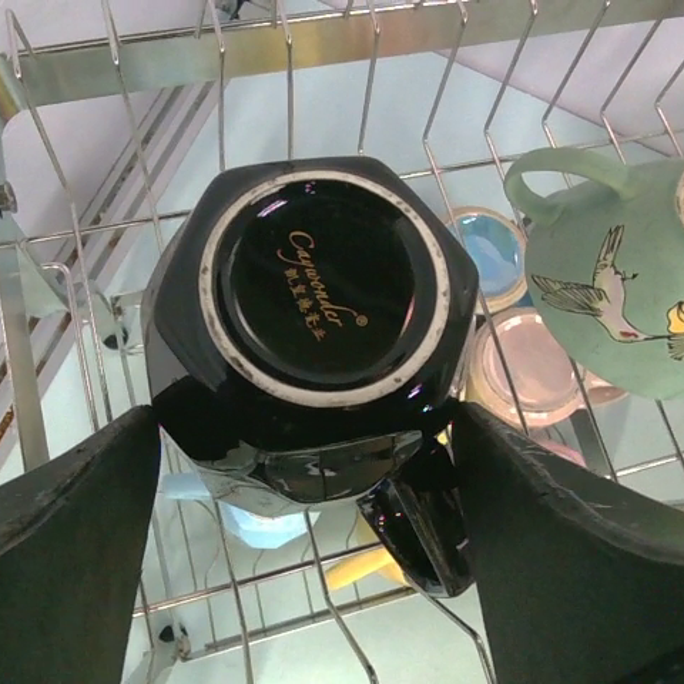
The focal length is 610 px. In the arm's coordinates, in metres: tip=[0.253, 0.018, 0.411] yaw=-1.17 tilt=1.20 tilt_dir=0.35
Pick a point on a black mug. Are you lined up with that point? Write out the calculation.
Black mug: at (314, 285)
Spot straight below the gripper: (308, 417)
Error right in the image ~ -0.003 m
Error up in the image ~ 0.018 m
Image right, in the arm's axes = (cos(yaw), sin(yaw)) = (cos(-1.17), sin(-1.17)) = (0.390, -0.921)
Image up, in the arm's axes = (-sin(yaw), cos(yaw)) = (0.921, 0.390)
Move = error right * image right + error up * image up = -0.003 * (0.390, -0.921) + 0.018 * (0.921, 0.390) = (0.015, 0.010) m
New position = tip + move = (0.253, 0.018) + (0.015, 0.010) = (0.268, 0.028) m
Distance to move = sqrt(0.015**2 + 0.010**2) = 0.018 m
Lined up (within 0.02 m)? 0.018 < 0.02, so yes
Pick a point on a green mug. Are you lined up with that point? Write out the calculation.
Green mug: at (674, 250)
Spot straight below the gripper: (308, 417)
Error right in the image ~ 0.117 m
Error up in the image ~ 0.057 m
Image right, in the arm's axes = (cos(yaw), sin(yaw)) = (cos(-1.17), sin(-1.17)) = (0.390, -0.921)
Image up, in the arm's axes = (-sin(yaw), cos(yaw)) = (0.921, 0.390)
Move = error right * image right + error up * image up = 0.117 * (0.390, -0.921) + 0.057 * (0.921, 0.390) = (0.098, -0.086) m
New position = tip + move = (0.253, 0.018) + (0.098, -0.086) = (0.351, -0.068) m
Distance to move = sqrt(0.098**2 + (-0.086)**2) = 0.130 m
Lined up (within 0.02 m)? 0.130 >= 0.02, so no
